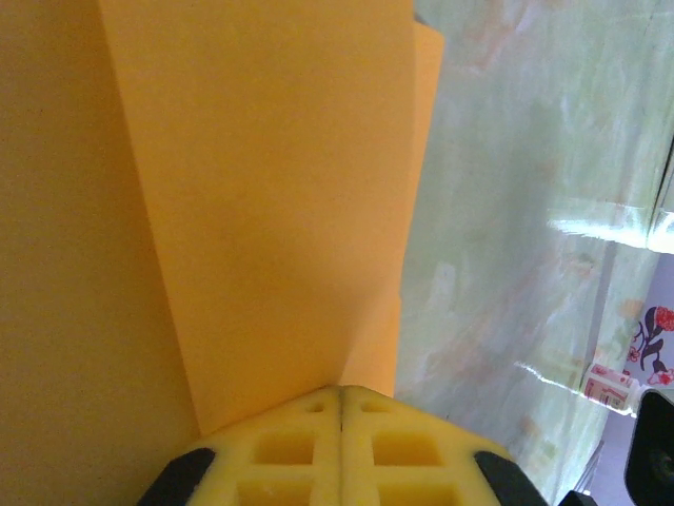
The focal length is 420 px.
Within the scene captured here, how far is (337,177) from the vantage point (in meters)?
0.076

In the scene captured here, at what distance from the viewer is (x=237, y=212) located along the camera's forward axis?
6.3cm

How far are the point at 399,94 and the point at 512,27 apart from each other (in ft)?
0.171

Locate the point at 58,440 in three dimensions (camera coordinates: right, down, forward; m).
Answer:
(-0.037, 0.025, 0.054)

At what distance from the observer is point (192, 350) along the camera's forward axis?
64 millimetres

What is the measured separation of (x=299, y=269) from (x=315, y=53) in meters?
0.036

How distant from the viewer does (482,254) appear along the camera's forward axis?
13.3cm

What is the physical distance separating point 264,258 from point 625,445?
0.691 metres

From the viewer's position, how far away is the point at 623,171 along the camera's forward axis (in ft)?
0.803

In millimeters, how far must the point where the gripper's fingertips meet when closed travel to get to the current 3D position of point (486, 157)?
74

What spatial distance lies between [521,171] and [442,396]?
8.0 cm

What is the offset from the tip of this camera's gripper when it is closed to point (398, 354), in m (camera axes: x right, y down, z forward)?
(0.015, -0.002, 0.016)

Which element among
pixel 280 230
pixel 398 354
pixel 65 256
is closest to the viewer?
pixel 65 256

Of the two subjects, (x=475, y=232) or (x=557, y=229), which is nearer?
(x=475, y=232)

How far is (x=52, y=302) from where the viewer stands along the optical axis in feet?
0.161

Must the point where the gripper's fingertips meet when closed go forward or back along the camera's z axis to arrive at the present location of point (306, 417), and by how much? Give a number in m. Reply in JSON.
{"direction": "back", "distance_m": 0.021}

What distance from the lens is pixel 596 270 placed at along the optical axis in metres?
0.260

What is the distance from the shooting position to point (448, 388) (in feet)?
0.460

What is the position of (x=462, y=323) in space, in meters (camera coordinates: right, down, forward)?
(0.041, 0.023, 0.135)

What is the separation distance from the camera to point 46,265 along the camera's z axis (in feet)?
0.157

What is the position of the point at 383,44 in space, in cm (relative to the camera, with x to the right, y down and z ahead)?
(0.9, -3.8, 7.6)

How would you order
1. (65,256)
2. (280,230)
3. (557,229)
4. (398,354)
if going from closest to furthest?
(65,256) < (280,230) < (398,354) < (557,229)

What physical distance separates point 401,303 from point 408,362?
0.068 feet

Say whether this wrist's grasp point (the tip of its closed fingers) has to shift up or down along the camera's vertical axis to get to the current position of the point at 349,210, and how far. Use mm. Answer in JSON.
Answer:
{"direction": "up", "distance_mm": 38}

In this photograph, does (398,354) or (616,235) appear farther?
(616,235)

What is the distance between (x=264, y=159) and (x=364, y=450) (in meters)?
0.048

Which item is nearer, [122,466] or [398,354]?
[122,466]
